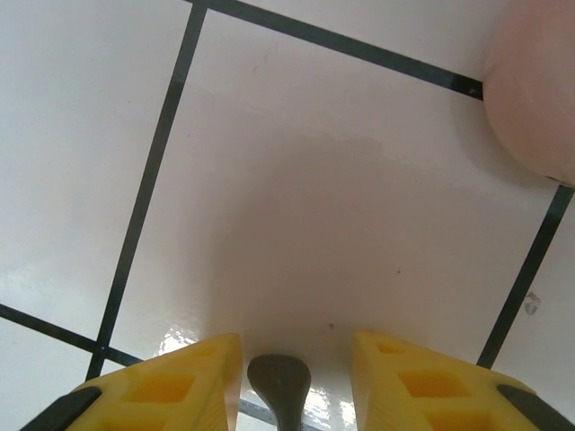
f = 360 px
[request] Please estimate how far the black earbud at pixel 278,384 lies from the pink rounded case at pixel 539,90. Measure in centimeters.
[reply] 8.6
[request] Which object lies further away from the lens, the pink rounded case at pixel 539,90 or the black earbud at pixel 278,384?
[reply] black earbud
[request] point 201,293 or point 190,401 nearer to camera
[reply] point 190,401
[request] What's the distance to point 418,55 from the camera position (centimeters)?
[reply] 8.4
